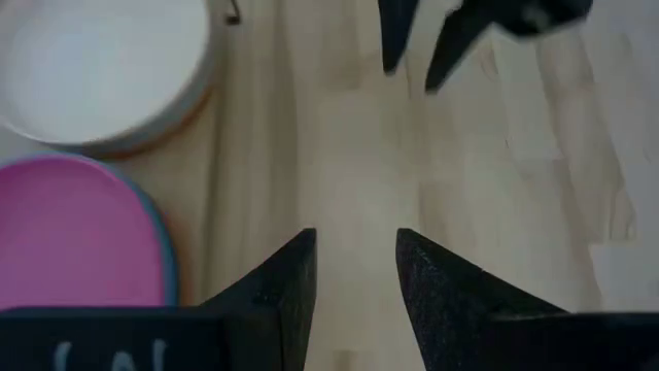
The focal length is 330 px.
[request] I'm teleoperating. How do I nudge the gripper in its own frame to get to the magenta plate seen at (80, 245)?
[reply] left 17.5 cm; down 5.3 cm; forward 9.3 cm
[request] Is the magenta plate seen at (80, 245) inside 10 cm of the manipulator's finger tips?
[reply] no
